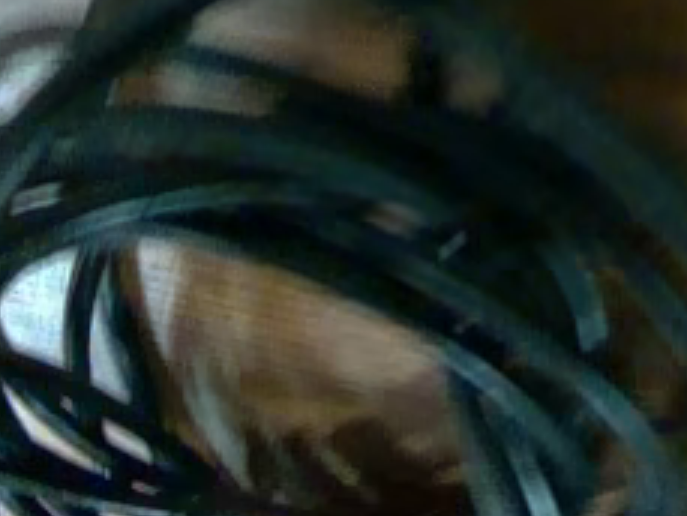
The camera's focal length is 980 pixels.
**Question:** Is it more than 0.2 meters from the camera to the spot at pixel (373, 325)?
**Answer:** No

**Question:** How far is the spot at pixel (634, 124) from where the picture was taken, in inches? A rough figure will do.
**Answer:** Approx. 4 inches

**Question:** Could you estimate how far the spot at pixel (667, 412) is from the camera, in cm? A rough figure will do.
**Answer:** Approx. 11 centimeters

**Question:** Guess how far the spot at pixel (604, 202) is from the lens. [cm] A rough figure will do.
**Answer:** Approx. 10 centimeters

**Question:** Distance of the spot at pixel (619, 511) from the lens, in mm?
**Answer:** Approx. 115 millimeters

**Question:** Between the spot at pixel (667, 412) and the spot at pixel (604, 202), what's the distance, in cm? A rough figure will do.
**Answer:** Approx. 3 centimeters

